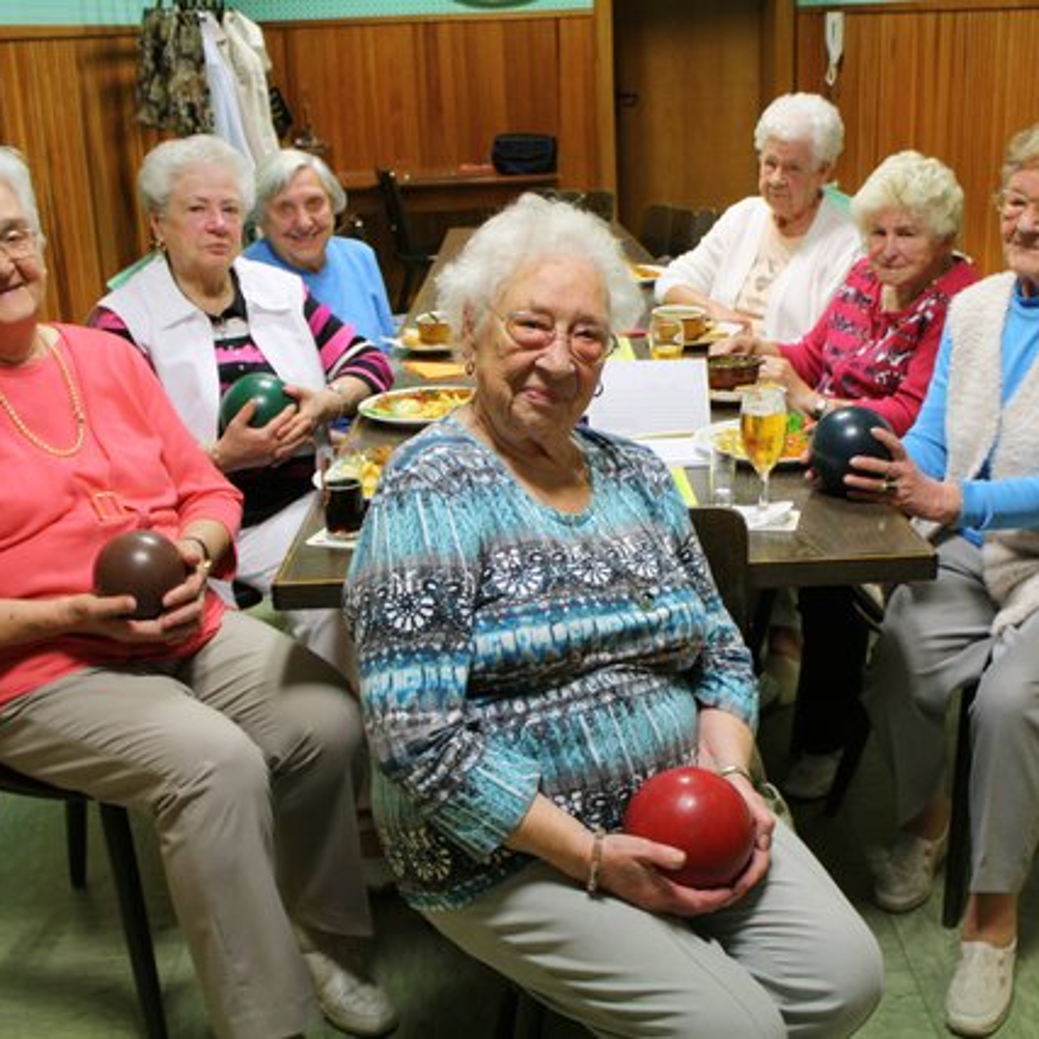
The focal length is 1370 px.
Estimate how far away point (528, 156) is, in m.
7.52
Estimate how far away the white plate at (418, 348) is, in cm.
330.1
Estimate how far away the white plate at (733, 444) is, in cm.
246.9
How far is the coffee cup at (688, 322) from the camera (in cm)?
327.3
